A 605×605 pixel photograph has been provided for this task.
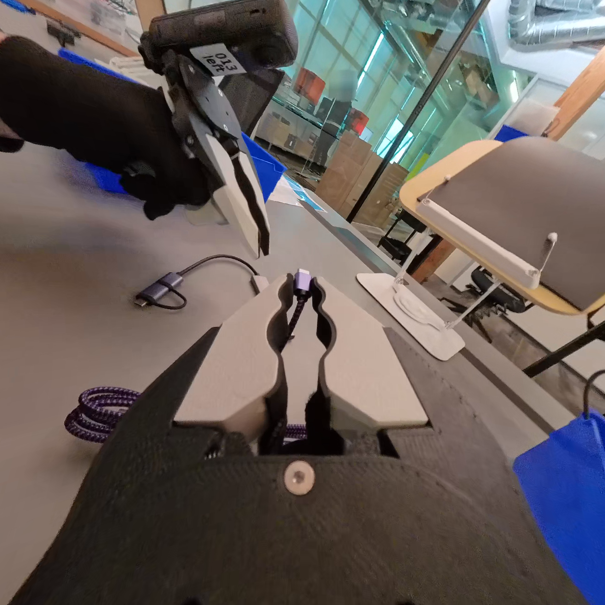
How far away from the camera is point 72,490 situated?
0.427 feet

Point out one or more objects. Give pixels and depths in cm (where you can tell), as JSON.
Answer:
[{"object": "purple braided cable coil", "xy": [98, 412]}, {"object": "tilted board", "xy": [523, 209], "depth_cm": 40.9}, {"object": "purple usb-c plug", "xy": [302, 283], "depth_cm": 13.8}]

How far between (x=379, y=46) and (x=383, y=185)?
3174 millimetres

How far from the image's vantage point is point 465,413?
66 millimetres

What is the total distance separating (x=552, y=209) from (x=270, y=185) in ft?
1.540

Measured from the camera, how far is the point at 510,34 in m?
2.653

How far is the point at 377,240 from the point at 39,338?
403.7 centimetres

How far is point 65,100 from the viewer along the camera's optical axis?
0.615 feet

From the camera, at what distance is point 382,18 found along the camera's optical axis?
4.351 m

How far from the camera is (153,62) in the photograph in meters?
0.207

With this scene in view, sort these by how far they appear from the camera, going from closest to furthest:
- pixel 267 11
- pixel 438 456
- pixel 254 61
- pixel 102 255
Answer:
pixel 438 456
pixel 267 11
pixel 254 61
pixel 102 255

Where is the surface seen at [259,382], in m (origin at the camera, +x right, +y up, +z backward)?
(-0.012, -0.023, -0.073)

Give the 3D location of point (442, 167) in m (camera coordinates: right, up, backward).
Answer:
(0.269, 0.261, -0.489)

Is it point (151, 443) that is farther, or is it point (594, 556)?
point (594, 556)

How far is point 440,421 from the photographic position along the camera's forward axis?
0.064m

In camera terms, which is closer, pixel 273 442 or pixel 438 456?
pixel 438 456

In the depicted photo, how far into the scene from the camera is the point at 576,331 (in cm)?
332.1

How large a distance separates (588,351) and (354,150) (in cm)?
396.2
